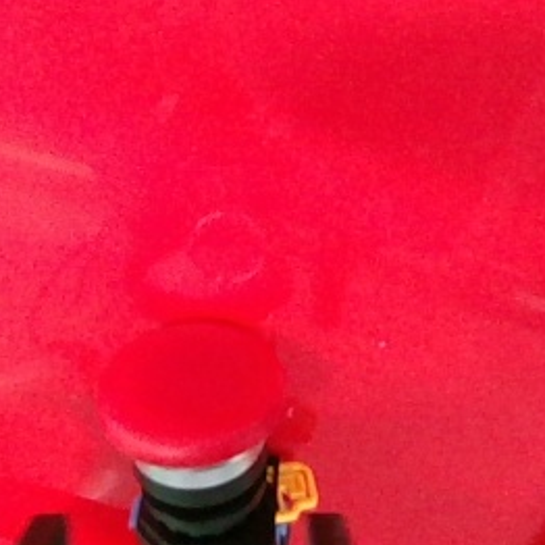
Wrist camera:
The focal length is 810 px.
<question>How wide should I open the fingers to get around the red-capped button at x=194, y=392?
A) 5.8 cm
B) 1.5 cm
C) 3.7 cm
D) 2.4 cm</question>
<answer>C)</answer>
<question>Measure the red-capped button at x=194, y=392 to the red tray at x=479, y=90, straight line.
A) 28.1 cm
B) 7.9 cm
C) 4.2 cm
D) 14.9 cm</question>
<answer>B)</answer>
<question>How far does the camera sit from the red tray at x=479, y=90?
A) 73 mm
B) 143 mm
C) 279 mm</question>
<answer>B)</answer>
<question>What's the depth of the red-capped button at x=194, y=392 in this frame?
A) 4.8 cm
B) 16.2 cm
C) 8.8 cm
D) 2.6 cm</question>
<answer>B)</answer>
